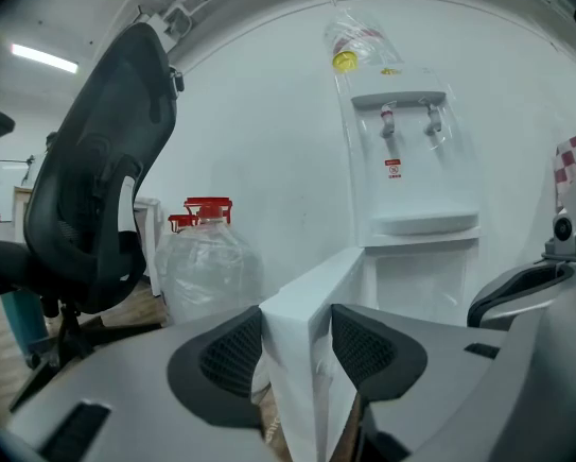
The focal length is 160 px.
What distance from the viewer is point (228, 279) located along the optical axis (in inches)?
12.03

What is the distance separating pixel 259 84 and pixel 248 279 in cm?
105.5

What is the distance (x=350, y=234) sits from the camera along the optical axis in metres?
0.586

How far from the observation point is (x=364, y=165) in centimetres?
29.8

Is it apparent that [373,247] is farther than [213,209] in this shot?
No

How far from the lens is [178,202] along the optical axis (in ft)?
3.310

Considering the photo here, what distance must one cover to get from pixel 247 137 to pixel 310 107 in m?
0.353

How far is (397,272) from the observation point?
1.152ft

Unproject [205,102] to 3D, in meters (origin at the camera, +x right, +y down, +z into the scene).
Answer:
(-0.625, -0.950, 0.930)

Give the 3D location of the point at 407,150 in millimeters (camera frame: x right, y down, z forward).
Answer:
(265, -181, 281)

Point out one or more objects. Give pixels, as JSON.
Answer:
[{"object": "door", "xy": [294, 383]}]

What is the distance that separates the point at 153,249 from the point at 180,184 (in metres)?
0.543

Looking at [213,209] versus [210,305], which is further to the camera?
[213,209]

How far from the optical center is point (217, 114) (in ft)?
2.842

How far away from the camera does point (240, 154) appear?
30.92 inches

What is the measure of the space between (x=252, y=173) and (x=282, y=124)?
0.279 m

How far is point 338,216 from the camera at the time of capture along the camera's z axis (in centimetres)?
60.2

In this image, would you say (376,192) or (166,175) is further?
(166,175)
